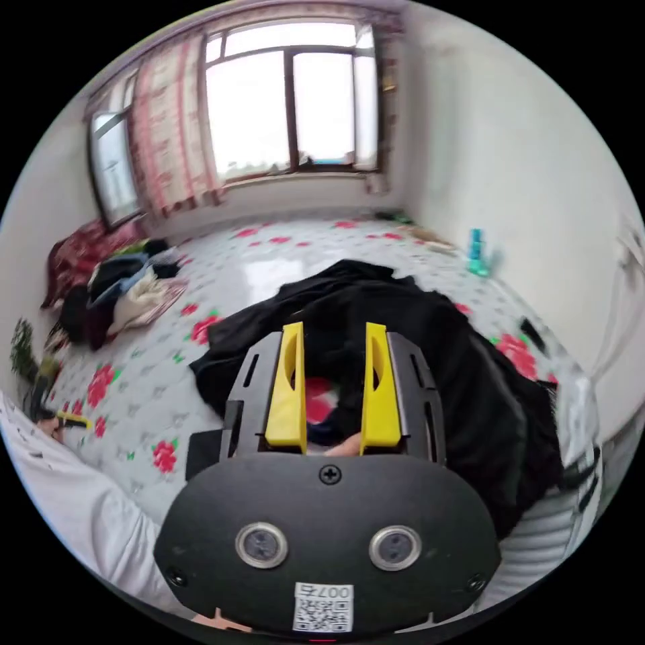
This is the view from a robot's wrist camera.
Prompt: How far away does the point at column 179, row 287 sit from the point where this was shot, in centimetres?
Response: 93.3 cm

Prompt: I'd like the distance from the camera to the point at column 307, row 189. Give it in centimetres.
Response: 181.8 cm

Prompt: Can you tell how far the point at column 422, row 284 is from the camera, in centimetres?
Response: 96.3 cm

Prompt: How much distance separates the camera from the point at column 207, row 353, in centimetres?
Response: 53.7 cm

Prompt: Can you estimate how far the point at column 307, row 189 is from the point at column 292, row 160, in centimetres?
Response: 50.2 cm

